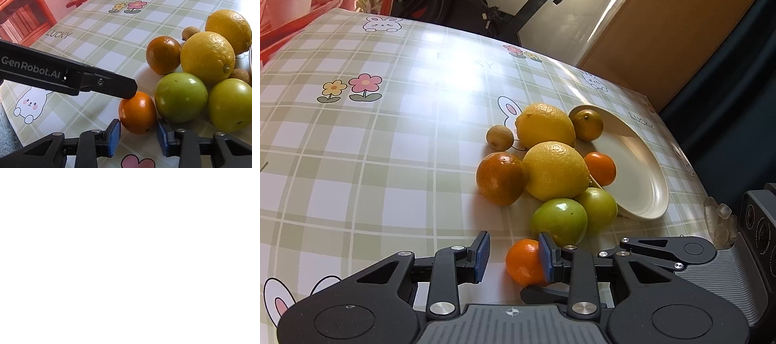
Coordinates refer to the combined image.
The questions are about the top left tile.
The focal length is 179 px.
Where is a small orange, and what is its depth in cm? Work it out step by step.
Position in the image: (137, 112)
Endpoints: (130, 98), (148, 131)
Span in pixels = sqrt((148 - 130)**2 + (131 - 98)**2) = 38 px
Actual span ~ 3.1 cm
Depth = focal length * actual span / span in pixels = 179 * 3.1 / 38 = 14.6 cm
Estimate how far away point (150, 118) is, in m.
0.14
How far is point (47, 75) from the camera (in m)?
0.08
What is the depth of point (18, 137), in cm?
19.9
